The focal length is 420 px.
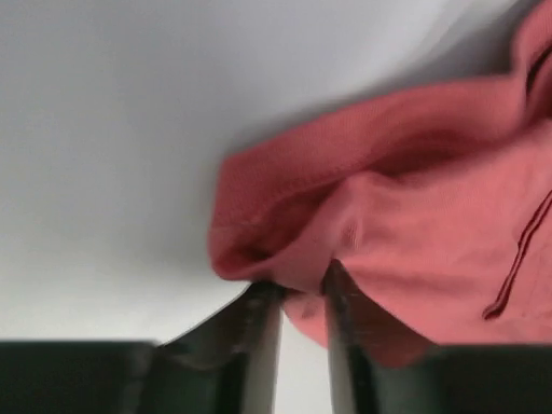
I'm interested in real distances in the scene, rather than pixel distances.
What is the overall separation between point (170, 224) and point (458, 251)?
120 millimetres

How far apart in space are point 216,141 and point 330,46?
38 millimetres

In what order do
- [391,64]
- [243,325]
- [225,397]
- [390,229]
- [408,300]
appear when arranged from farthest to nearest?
[408,300] → [390,229] → [391,64] → [243,325] → [225,397]

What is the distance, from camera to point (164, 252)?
0.402ft

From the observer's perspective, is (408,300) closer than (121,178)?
No

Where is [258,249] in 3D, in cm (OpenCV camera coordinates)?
(-0.5, 1.4, 13.4)

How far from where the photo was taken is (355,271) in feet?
0.506

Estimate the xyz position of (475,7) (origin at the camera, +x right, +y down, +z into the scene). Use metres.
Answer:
(0.057, -0.057, 0.117)

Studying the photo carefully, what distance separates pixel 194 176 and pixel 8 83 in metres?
0.044

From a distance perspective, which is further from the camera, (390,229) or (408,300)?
(408,300)

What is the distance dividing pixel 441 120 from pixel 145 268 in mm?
102

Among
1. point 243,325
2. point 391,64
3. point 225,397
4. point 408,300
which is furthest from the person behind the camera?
point 408,300

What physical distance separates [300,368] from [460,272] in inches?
3.36

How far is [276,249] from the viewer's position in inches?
5.31

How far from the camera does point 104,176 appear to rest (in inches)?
4.05

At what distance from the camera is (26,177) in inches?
3.79

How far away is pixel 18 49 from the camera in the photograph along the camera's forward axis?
0.082 meters

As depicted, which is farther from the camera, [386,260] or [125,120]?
[386,260]

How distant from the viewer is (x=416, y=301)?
182 millimetres

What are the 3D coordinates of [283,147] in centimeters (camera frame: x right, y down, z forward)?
(0.2, -1.7, 11.8)

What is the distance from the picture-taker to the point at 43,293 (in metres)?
0.115

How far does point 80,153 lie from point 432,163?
0.351ft

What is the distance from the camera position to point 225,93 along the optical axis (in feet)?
0.339
